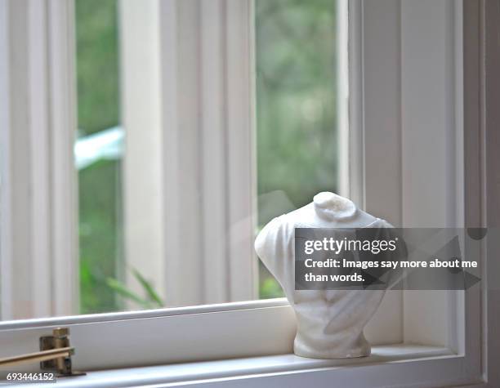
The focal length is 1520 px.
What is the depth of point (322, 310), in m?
1.40
